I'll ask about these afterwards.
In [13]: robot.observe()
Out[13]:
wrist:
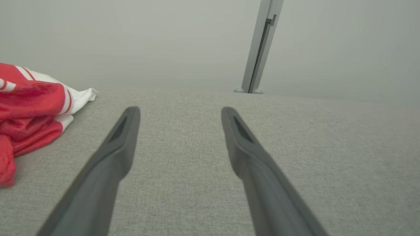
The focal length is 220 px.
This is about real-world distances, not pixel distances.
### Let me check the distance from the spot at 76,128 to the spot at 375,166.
16.8 inches

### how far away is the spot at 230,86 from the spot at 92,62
19.6 inches

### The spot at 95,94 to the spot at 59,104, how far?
5.0 inches

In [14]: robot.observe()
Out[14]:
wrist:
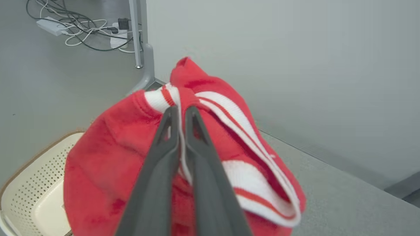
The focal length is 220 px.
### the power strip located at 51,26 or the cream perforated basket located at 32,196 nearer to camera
the cream perforated basket

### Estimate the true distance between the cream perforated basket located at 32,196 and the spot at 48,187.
1.6 inches

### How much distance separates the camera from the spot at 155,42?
30.6 inches

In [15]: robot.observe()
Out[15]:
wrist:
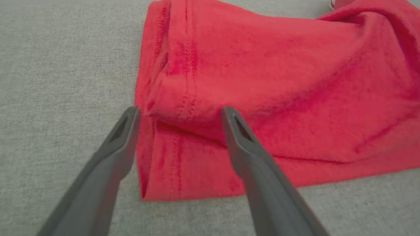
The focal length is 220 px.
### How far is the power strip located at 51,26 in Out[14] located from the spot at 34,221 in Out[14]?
43.2 inches

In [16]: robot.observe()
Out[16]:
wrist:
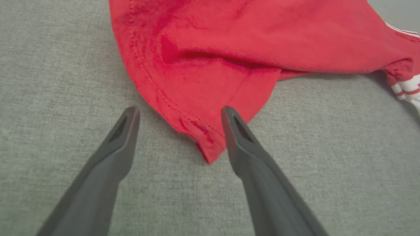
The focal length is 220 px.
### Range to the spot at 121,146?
3.0 inches

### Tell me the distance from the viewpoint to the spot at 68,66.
5.0 inches

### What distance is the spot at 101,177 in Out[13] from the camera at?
2.6 inches

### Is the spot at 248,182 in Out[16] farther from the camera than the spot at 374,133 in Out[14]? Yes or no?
no

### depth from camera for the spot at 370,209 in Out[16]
6.4 inches

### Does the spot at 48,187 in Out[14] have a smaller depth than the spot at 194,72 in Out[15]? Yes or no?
no

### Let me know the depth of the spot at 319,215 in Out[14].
14.7 inches

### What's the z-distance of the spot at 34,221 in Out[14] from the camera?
20.5 inches

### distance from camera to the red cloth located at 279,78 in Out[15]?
5.5 inches

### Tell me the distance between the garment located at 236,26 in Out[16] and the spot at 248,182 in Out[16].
5.3 inches

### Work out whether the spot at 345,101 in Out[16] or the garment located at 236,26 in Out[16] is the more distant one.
the spot at 345,101 in Out[16]

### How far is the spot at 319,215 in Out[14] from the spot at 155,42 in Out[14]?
27.9 inches

